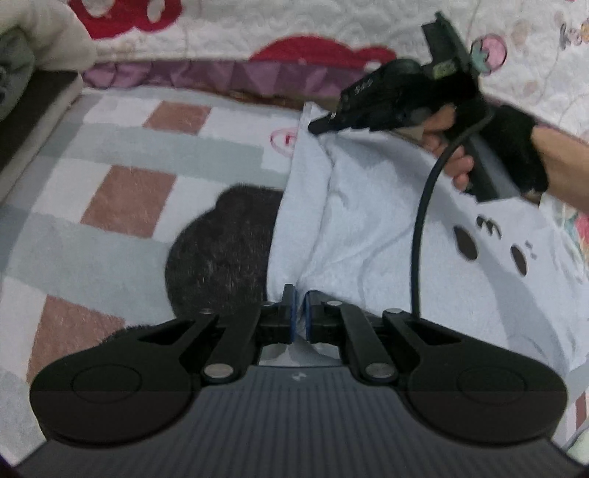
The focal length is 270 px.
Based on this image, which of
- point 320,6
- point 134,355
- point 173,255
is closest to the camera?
point 134,355

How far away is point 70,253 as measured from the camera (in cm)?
16.8

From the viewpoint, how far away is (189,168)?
0.843 ft

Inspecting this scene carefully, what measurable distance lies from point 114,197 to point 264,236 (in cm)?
14.6

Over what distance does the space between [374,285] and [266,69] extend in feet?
0.988

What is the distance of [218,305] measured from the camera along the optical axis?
0.179 m

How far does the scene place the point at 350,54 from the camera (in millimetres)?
301

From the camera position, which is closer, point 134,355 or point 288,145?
point 134,355

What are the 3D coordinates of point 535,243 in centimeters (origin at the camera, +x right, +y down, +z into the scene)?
(40.3, 0.7, 34.0)

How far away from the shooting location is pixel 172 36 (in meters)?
0.278

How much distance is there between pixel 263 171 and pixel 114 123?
22.2cm

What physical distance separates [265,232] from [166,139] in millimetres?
173

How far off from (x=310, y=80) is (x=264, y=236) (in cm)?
24.1

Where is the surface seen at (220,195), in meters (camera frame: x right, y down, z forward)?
(-0.069, -0.040, 0.243)

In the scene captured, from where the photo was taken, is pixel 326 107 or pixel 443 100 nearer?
pixel 443 100

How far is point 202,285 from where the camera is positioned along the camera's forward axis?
18.5 centimetres

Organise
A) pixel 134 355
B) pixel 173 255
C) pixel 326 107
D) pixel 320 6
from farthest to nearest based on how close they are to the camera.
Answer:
pixel 326 107 > pixel 320 6 > pixel 173 255 > pixel 134 355

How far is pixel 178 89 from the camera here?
334 millimetres

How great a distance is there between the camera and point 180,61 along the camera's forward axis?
0.303 m

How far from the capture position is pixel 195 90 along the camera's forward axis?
33.3 cm

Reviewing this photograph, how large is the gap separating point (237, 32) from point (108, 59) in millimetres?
208

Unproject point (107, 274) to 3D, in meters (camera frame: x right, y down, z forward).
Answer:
(-0.139, 0.025, 0.169)

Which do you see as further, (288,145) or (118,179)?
(288,145)
